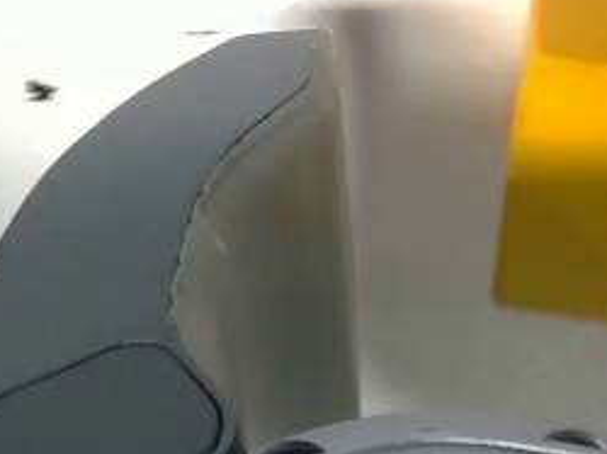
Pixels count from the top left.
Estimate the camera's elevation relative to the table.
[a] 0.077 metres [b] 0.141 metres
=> [b]
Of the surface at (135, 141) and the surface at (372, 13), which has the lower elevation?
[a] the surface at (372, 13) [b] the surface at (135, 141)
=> [a]
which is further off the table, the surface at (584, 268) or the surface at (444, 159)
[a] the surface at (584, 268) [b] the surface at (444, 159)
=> [a]
